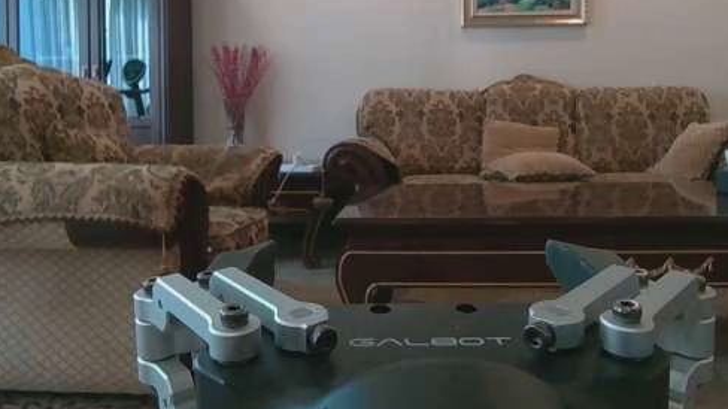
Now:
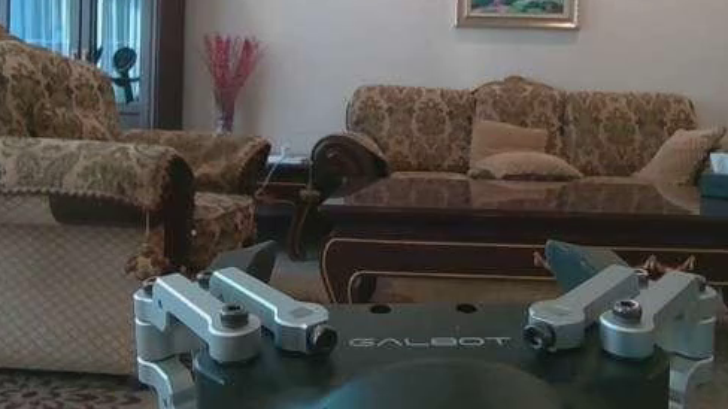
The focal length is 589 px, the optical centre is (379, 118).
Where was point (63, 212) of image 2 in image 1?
[79, 237]
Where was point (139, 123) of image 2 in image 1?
[151, 136]
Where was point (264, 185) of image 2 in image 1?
[277, 194]
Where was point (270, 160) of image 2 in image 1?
[282, 169]
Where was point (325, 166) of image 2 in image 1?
[338, 173]
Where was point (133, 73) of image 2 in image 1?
[143, 85]
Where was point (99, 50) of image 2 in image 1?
[108, 63]
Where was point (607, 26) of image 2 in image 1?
[616, 20]
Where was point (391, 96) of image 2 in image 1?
[400, 99]
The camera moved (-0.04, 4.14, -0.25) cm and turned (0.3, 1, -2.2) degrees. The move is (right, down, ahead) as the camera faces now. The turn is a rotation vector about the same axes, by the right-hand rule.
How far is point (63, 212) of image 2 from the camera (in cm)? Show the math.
In image 1: (79, 237)
Lens distortion: small
Without the rotation = (79, 237) rotated by (-0.3, -1, 2.2) degrees = (61, 229)
Parallax in y = 229 - 212 = 17 px
Pixels from centre = 229 - 118 = 111 px
Depth = (focal length · move down - pixels from centre · move ahead) / parallax = (589 · 4.14 - 111 · (-0.25)) / 17 = (2438.46 - (-27.75)) / 17 = 2466.21 / 17 = 145.1 cm
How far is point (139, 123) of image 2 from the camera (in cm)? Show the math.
In image 1: (151, 136)
Lens distortion: small
Without the rotation = (151, 136) rotated by (-0.3, -1, 2.2) degrees = (138, 130)
Parallax in y = 130 - 123 = 7 px, too small to triangulate
Estimated depth ≈ 345.5 cm
